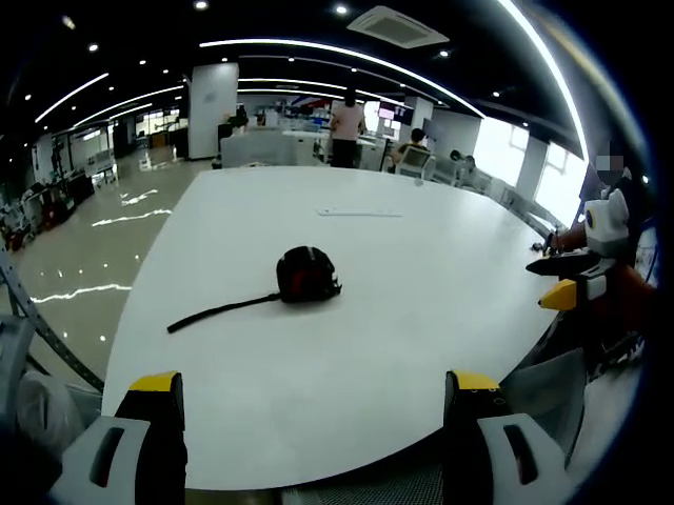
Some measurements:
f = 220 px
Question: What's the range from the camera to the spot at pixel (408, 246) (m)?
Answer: Approximately 0.547m.

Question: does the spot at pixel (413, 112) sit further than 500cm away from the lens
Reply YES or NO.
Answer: NO.

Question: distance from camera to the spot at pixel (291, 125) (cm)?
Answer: Approximately 473.0cm.

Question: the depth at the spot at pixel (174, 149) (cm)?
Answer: Approximately 438.0cm.

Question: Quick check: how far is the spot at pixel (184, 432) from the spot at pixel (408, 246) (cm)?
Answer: Approximately 58.8cm.

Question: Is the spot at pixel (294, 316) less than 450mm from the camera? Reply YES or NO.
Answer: YES.

